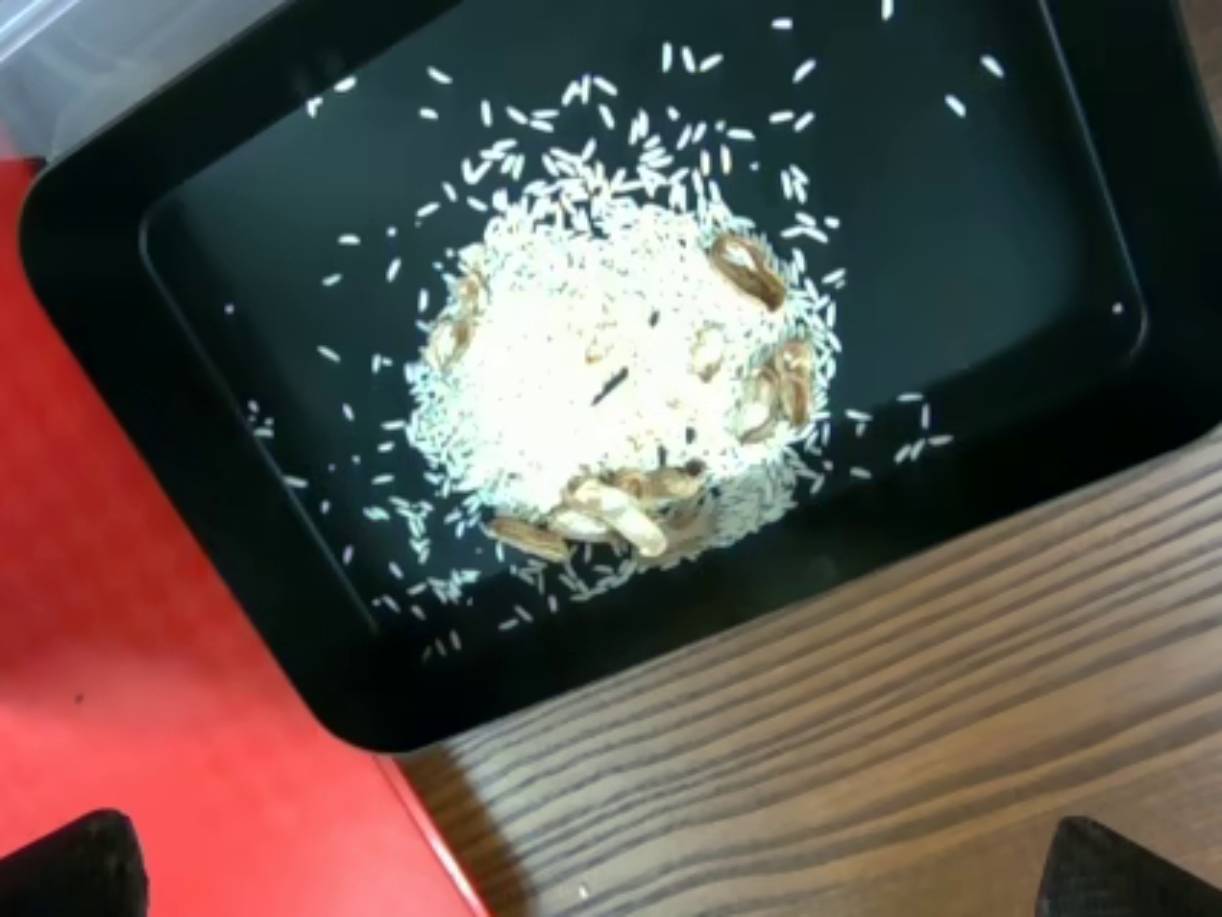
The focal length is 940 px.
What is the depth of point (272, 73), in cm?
23.8
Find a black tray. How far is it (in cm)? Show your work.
Position in the image: (1050, 298)
Edge pixels: (146, 457), (1188, 53)
Span in pixels = sqrt((1188 - 146)^2 + (457 - 53)^2) = 1118 px
Real span: about 27.0 cm
Distance from the camera = focal length * real span / span in pixels = 940 * 27.0 / 1118 = 22.7 cm
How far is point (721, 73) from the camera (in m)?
0.24
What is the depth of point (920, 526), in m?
0.25
